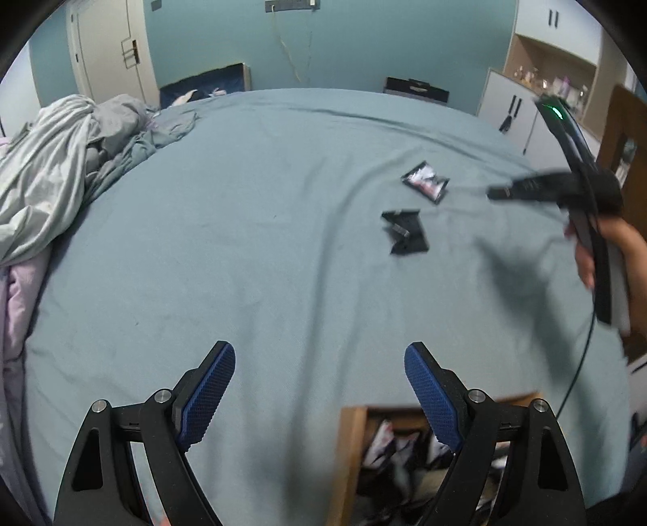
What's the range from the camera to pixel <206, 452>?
17.1 cm
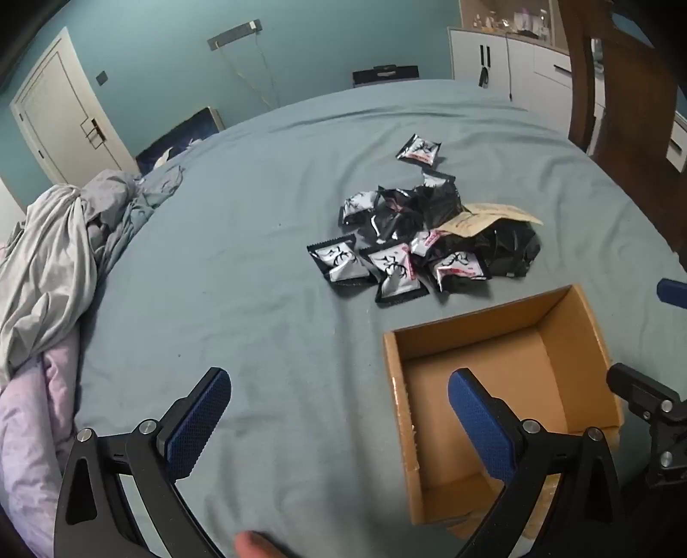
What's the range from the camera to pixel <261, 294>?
30.3 cm
